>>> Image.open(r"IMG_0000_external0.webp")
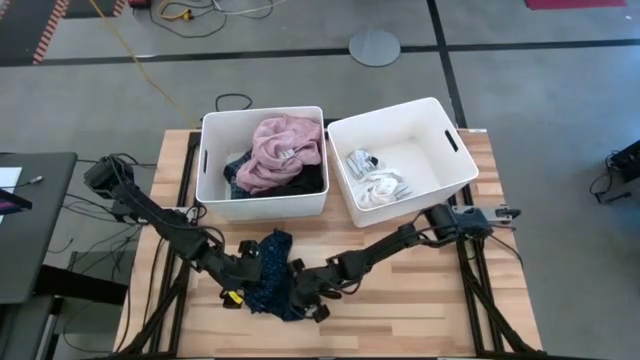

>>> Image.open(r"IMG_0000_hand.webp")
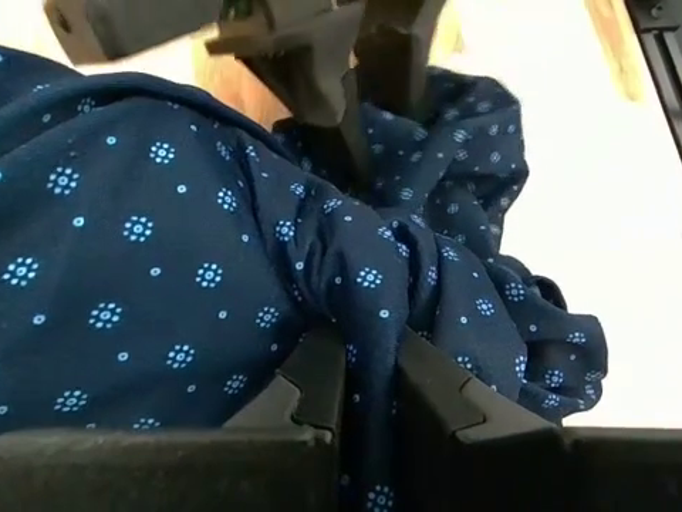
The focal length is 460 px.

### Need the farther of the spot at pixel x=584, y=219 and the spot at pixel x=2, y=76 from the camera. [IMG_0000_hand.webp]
the spot at pixel x=584, y=219

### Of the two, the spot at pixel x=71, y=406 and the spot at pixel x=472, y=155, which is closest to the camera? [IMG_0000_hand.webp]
the spot at pixel x=71, y=406

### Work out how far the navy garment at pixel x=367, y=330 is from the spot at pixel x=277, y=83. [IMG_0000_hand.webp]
~11.3 cm

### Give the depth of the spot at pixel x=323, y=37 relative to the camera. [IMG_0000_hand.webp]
~13.8 cm

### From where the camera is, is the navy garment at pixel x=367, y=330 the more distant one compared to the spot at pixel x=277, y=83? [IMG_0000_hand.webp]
nope

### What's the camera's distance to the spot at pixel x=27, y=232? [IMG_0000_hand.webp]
~9.8 cm

